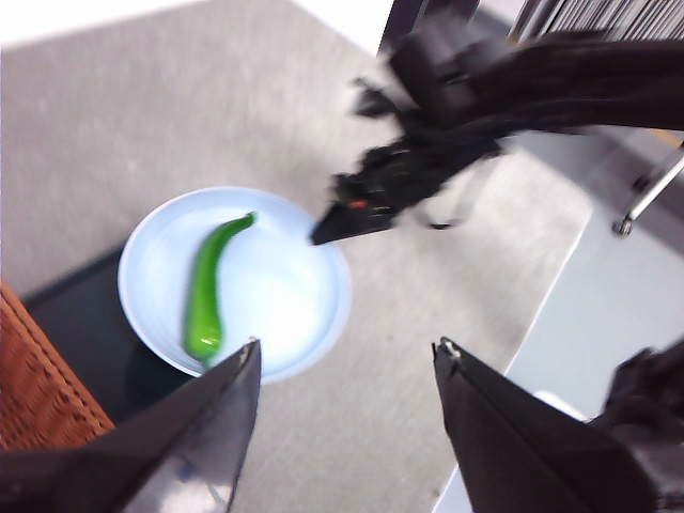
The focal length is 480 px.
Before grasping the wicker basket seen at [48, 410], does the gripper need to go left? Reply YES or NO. YES
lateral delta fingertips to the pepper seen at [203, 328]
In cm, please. left: 13.7 cm
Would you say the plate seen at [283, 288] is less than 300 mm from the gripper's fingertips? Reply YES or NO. NO
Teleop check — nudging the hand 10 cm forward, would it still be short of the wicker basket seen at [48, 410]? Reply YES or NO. YES
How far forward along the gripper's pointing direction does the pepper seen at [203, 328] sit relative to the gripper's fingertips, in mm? 288 mm
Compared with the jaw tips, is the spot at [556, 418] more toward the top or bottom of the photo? bottom
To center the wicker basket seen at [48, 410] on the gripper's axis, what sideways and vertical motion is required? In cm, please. left: 23.3 cm / down: 17.1 cm
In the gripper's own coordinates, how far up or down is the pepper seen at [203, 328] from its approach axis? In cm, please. down: 15.1 cm
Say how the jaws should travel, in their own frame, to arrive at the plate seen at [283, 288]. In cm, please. left: 7.5 cm / down: 15.1 cm / forward: 38.3 cm
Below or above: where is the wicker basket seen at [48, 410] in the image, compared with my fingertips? below
